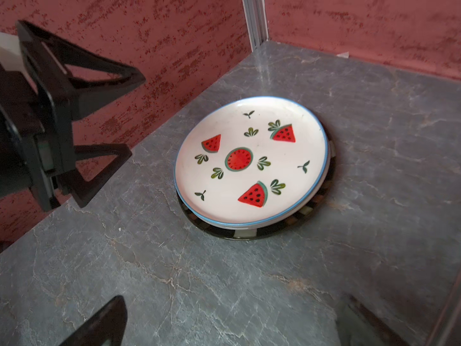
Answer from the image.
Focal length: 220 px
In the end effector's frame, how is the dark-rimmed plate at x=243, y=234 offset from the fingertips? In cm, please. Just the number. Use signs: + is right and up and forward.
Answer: (2.0, -6.8, 13.4)
